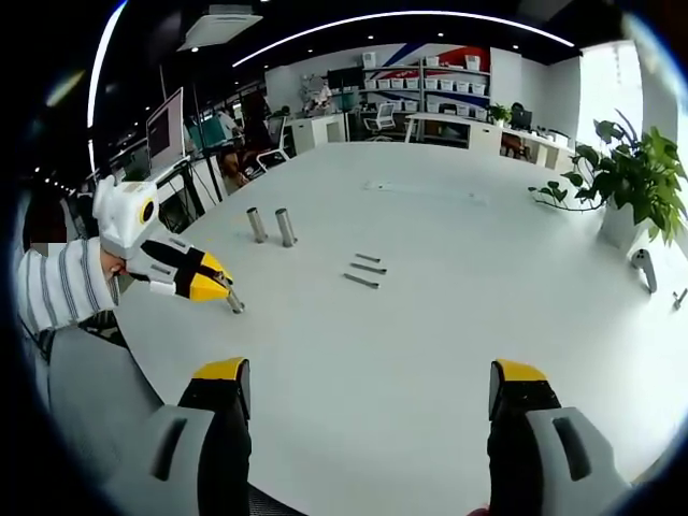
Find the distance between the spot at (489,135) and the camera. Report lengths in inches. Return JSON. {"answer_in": 80.8}
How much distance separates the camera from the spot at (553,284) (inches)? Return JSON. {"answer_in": 9.9}
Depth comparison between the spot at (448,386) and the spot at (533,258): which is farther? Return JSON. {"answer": "spot at (533,258)"}
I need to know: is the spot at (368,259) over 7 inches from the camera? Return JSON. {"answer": true}
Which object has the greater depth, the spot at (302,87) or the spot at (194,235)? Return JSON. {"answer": "spot at (302,87)"}
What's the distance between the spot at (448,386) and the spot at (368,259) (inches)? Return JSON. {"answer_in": 8.1}
